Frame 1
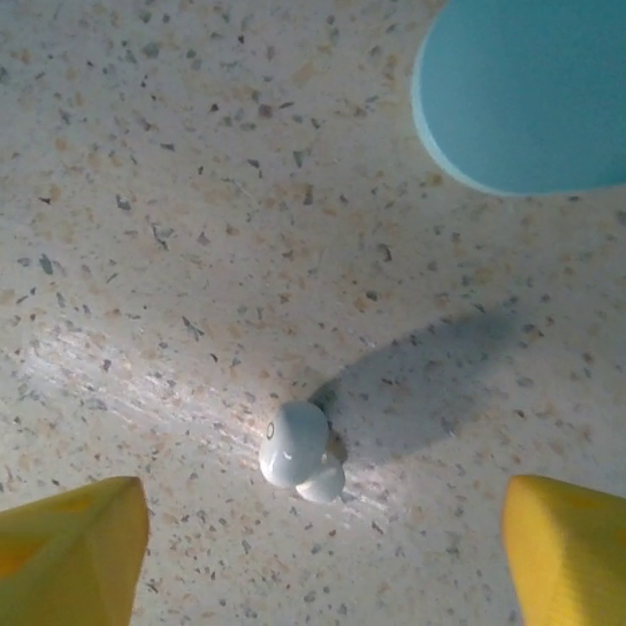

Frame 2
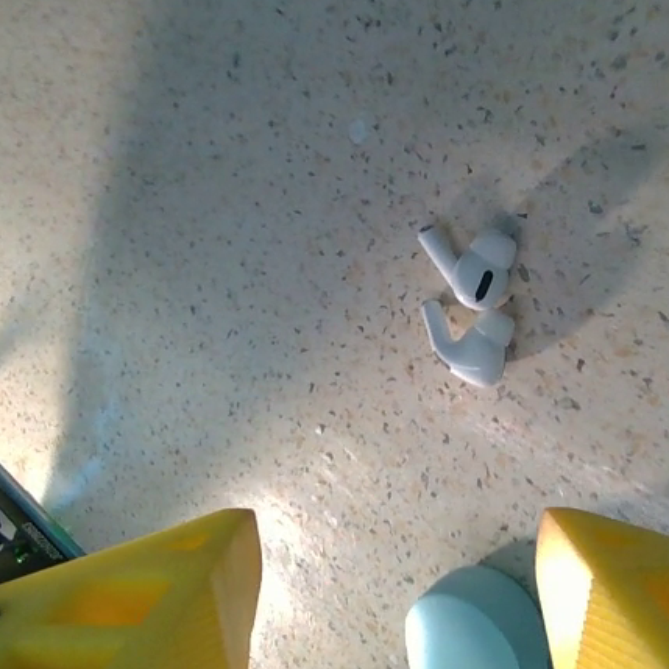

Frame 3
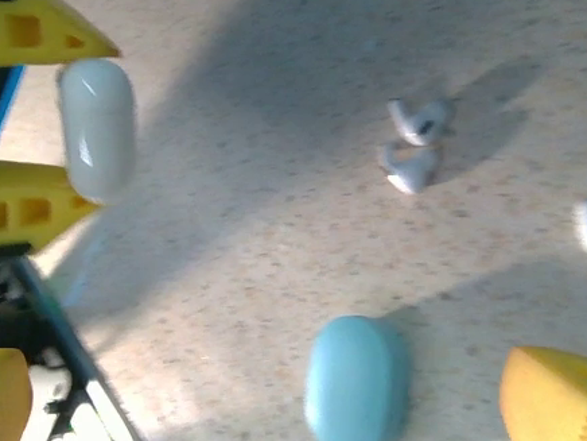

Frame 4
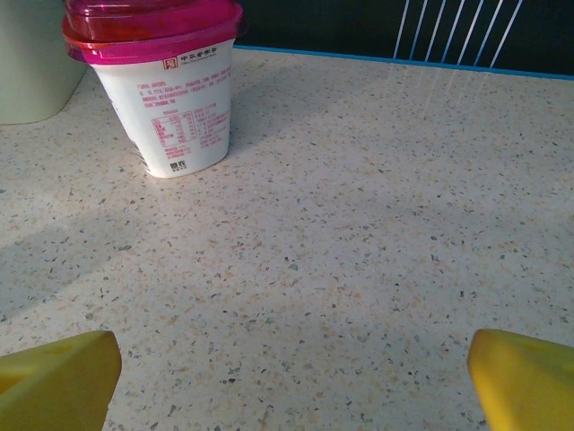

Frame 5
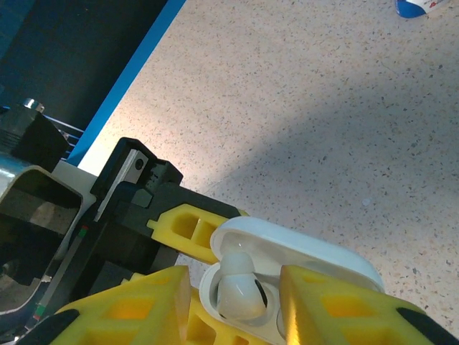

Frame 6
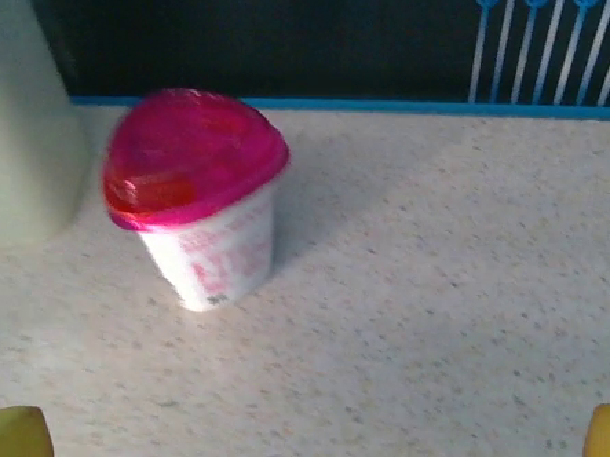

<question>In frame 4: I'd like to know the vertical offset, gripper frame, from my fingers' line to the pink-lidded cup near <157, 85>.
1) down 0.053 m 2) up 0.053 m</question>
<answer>2)</answer>
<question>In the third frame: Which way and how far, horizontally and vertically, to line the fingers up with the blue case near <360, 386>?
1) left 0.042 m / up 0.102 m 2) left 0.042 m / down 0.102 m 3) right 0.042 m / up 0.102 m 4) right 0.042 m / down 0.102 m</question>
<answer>4)</answer>
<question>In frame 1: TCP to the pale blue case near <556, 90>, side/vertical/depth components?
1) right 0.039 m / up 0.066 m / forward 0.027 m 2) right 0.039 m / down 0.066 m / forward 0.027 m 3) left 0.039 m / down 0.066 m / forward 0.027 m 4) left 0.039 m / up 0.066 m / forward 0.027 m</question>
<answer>1)</answer>
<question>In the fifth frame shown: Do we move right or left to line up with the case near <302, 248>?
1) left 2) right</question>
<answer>2)</answer>
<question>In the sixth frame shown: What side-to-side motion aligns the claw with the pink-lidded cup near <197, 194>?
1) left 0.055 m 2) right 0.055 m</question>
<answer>1)</answer>
